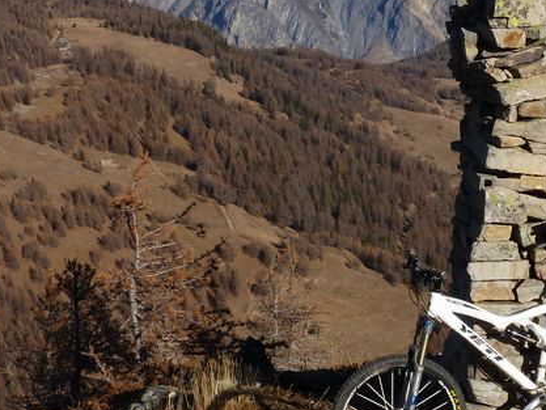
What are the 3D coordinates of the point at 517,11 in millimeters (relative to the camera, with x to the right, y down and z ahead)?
(2921, -2307, 9146)

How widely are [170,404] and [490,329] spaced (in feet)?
14.1

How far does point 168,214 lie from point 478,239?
6150cm

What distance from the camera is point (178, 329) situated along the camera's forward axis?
871 inches

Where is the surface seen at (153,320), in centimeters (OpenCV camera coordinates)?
(-306, 296, 2121)

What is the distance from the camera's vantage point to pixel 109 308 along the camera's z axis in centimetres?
2384

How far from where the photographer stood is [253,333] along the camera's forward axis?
4108 centimetres

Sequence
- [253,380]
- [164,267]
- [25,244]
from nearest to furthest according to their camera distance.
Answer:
1. [253,380]
2. [164,267]
3. [25,244]

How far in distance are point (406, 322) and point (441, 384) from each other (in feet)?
159

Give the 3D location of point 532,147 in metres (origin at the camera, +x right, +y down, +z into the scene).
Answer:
(3.14, -0.69, 9.40)

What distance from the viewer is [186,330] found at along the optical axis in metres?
23.3

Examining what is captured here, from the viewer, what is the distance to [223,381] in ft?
37.2

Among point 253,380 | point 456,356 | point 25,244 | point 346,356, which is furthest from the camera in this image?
point 25,244

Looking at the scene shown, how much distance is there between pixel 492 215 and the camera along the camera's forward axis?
368 inches

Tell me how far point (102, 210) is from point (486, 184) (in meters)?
62.0

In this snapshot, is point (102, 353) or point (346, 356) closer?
point (102, 353)

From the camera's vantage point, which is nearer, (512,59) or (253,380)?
(512,59)

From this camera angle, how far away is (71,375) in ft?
63.8

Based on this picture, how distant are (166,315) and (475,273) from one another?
13210 millimetres

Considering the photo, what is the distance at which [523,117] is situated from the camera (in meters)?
9.40

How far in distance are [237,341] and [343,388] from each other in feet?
36.6

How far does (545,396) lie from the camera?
9030 millimetres

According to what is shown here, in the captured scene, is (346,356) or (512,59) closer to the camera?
(512,59)
